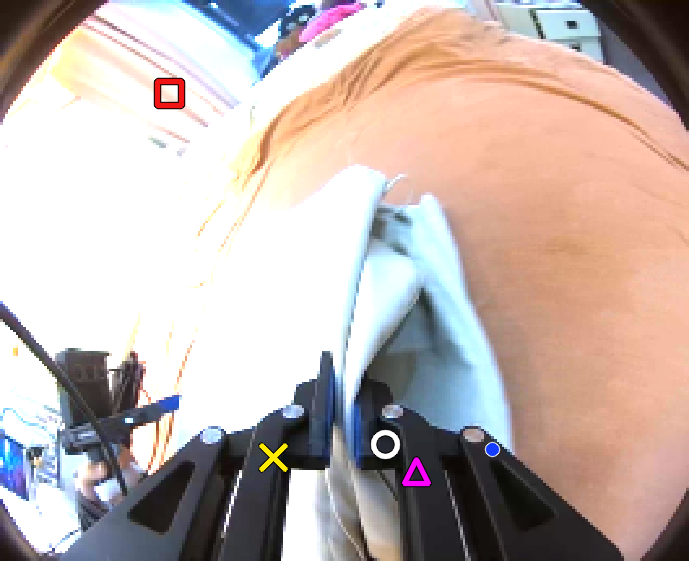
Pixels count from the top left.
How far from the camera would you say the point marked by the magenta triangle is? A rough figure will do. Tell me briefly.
It's 5 centimeters away.
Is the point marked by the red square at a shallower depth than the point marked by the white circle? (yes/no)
no
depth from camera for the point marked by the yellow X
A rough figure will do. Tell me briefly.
6 centimeters from the camera.
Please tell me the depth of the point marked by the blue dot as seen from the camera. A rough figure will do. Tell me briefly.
Approximately 6 centimeters.
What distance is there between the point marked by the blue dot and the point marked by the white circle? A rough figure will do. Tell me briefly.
Straight line: 3 centimeters.
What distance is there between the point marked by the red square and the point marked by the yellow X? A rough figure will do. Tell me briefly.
roughly 180 centimeters
